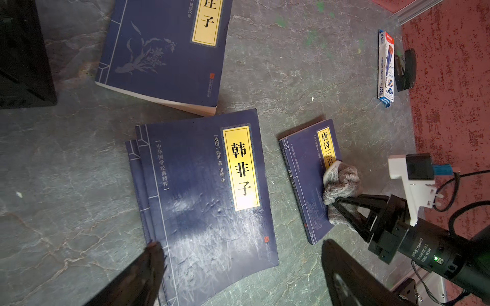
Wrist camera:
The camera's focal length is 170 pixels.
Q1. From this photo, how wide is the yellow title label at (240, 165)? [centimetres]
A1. 2.9 cm

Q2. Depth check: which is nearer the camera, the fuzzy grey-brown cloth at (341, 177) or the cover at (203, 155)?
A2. the cover

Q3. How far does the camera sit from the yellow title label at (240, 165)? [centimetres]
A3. 19.7 cm

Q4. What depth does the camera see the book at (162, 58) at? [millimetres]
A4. 208 mm

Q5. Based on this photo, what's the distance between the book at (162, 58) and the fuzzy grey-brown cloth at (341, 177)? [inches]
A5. 13.1 in

